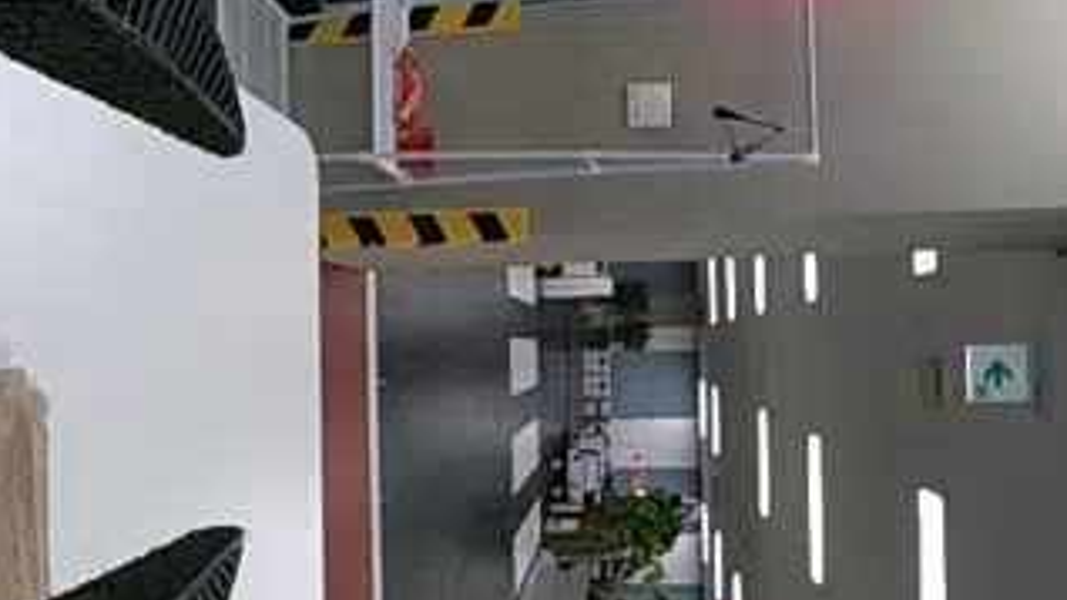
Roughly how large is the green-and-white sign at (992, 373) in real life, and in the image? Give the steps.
Physical span ≈ 24.1 cm
Endpoints: (968, 373), (1031, 373)
Apparent span = 1031 - 968 = 63 px
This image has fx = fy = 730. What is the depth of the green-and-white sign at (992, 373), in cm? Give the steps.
Distance = focal length * physical span / apparent span = 730 * 24.1 / 63 = 279.3 cm
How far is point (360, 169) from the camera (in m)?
2.168
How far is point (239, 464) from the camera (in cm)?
52.9
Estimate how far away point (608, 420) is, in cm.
1007.3
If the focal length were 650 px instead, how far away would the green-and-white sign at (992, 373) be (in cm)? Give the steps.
Distance = focal length * physical span / apparent span = 650 * 24.1 / 63 = 248.7 cm
